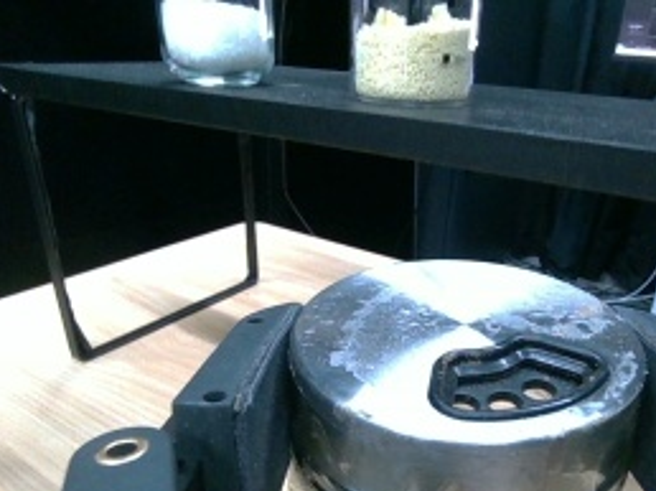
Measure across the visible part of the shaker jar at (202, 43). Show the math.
True span: about 5.7 cm
Edges: (161, 43), (273, 43)
Span in pixels = 273 - 161 = 112 px
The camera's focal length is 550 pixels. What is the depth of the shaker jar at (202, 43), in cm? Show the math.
Distance = focal length * true span / span in pixels = 550 * 5.7 / 112 = 28.0 cm
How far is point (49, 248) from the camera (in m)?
0.397
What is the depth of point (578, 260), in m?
2.148
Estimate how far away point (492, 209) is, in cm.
192.9
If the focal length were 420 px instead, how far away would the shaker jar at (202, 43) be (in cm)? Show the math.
Distance = focal length * true span / span in pixels = 420 * 5.7 / 112 = 21.4 cm
